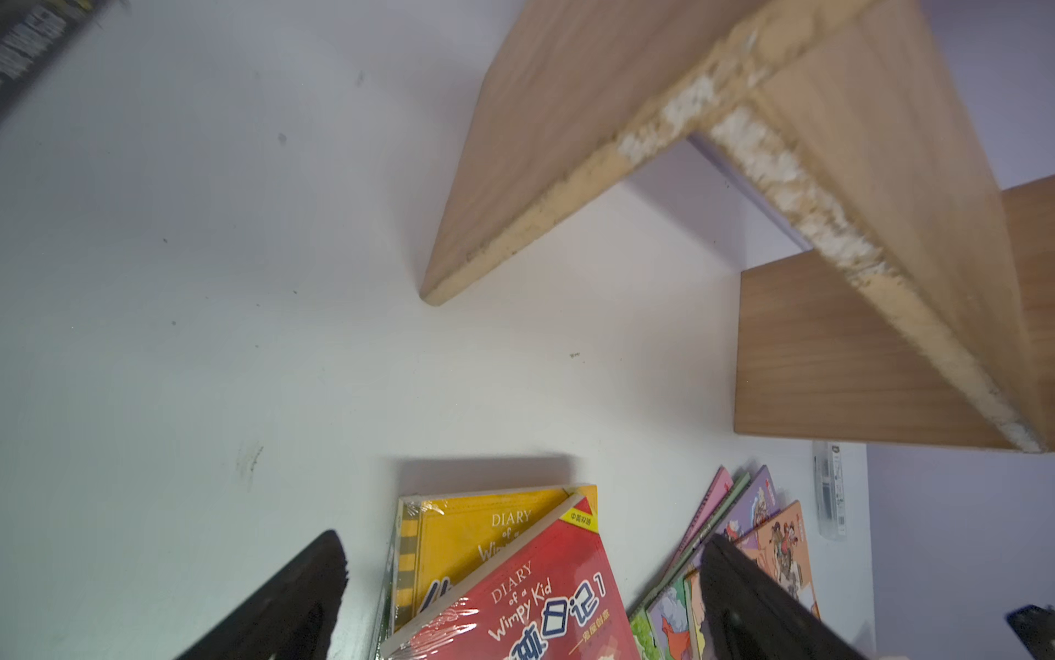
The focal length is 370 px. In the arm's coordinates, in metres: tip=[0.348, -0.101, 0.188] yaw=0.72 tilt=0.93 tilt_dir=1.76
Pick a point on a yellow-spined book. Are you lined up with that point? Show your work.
Yellow-spined book: at (459, 528)
Spot straight below the gripper: (376, 496)
Error right in the picture: about 0.045 m
Error up in the picture: about -0.018 m
Picture right, in the arm's axes = (cos(yaw), sin(yaw)) = (cos(0.72), sin(0.72)) = (0.752, 0.659)
Picture up, in the arm's axes = (-sin(yaw), cos(yaw)) = (-0.659, 0.752)
Move = error right * picture right + error up * picture up = 0.045 * (0.752, 0.659) + (-0.018) * (-0.659, 0.752) = (0.046, 0.016) m
New position = tip + move = (0.348, -0.101) + (0.046, 0.016) = (0.394, -0.085) m
Length of the move = sqrt(0.046^2 + 0.016^2) = 0.049 m
Lined up (within 0.02 m)? 0.049 >= 0.02, so no
